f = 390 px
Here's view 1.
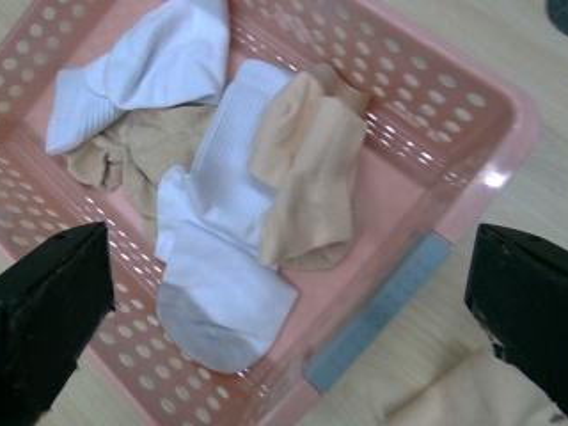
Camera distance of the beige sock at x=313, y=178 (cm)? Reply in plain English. The depth is 21.4 cm.
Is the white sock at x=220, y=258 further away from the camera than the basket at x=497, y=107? yep
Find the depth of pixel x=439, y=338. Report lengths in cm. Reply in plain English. I'd estimate 23.1 cm.
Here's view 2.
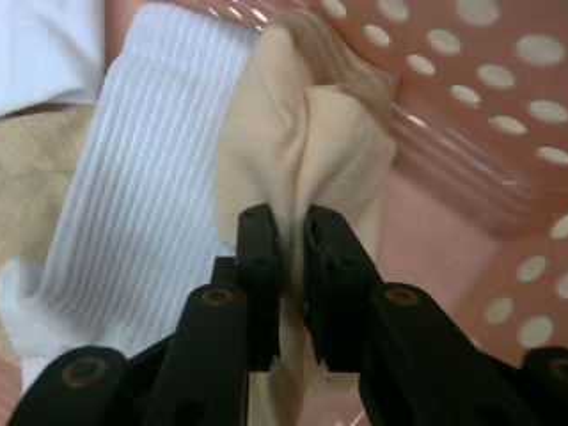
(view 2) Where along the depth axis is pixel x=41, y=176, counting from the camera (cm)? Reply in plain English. The camera is 11.7 cm from pixel x=41, y=176.
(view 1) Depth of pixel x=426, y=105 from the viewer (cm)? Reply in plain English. Maybe 20.7 cm.
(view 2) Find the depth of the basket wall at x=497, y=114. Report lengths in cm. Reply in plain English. Estimated at 11.0 cm.
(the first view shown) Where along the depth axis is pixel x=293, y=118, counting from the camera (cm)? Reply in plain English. Roughly 21.9 cm from the viewpoint.
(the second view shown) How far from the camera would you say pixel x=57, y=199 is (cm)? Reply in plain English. That's 11.6 cm.
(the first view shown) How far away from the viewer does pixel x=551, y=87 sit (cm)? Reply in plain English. Somewhere near 24.0 cm.
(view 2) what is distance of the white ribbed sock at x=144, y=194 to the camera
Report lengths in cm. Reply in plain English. It's roughly 11.6 cm from the lens.
